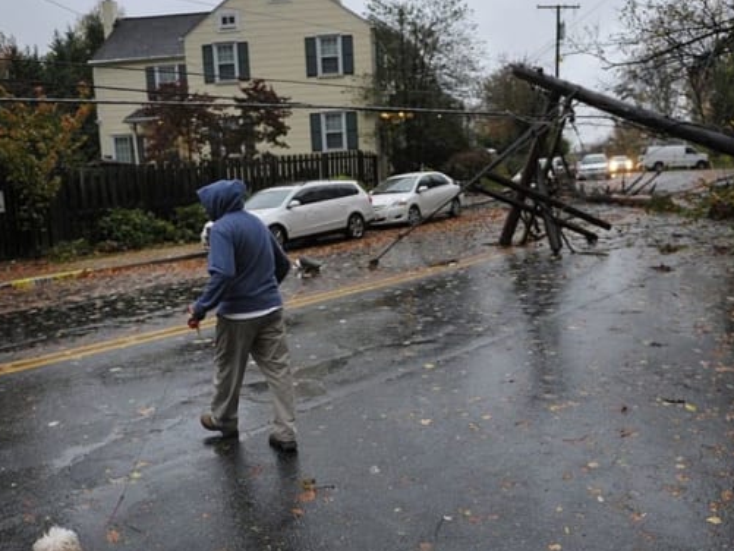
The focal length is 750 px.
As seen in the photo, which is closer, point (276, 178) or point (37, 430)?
point (37, 430)

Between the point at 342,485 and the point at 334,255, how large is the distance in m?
12.5

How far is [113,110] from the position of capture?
36.8 metres

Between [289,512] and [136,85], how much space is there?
120 feet

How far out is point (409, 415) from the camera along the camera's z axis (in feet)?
19.1

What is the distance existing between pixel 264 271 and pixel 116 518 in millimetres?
1867

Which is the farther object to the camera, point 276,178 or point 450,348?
point 276,178

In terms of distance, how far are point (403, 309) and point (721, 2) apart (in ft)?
31.0

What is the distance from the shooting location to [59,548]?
375cm

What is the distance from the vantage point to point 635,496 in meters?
4.32

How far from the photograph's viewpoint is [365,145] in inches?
1330

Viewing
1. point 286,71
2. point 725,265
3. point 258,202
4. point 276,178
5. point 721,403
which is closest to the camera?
point 721,403

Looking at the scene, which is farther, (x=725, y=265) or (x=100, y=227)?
(x=100, y=227)

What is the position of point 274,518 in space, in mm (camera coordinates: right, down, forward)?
(-518, 1363, 4247)

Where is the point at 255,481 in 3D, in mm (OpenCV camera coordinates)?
(-699, 1293, 4748)

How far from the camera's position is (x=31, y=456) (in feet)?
17.6

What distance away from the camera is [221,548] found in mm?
3932

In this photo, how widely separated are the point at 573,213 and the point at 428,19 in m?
22.4

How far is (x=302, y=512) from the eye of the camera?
169 inches

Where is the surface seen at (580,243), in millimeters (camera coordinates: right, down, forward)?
(4919, -726, 17137)

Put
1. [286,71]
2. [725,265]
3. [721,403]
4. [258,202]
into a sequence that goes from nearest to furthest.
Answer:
[721,403] → [725,265] → [258,202] → [286,71]

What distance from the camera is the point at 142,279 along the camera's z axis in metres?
14.9

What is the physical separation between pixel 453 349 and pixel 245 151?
19.9 metres
